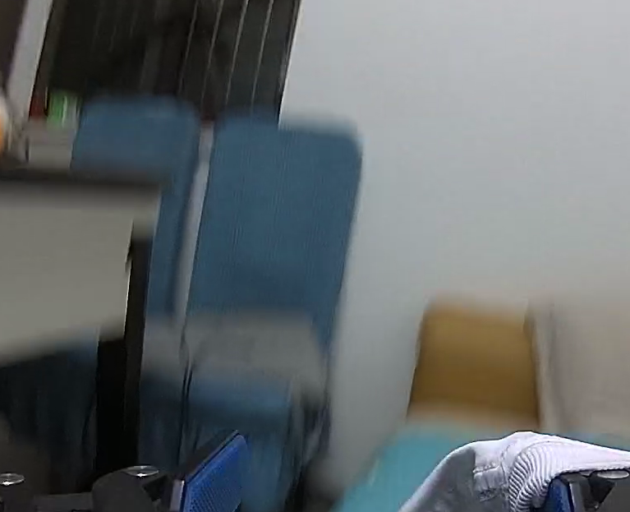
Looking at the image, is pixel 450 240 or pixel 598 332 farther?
pixel 450 240

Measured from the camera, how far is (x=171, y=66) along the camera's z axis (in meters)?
1.64

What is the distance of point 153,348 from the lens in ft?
3.57

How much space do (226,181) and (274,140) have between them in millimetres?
146

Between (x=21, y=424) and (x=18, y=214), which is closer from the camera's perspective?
(x=18, y=214)

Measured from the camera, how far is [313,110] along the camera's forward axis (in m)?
1.39

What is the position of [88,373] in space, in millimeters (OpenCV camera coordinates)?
(-421, 209, 1065)

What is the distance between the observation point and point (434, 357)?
116.0cm

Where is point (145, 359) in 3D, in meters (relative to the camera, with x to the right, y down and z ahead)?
(-0.301, 0.178, 1.047)

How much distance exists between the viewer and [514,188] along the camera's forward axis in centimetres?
123.9

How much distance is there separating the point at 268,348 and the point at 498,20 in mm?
858

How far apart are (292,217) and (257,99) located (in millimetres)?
351

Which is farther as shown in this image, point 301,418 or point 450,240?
point 450,240

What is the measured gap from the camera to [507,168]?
48.91 inches

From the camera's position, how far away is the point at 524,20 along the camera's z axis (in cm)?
121.8

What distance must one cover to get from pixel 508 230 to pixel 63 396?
0.95 m

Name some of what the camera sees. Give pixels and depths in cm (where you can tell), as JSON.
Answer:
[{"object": "white garment", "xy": [503, 463]}, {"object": "white wall", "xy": [577, 94], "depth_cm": 118.8}]

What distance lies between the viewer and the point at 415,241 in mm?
1314
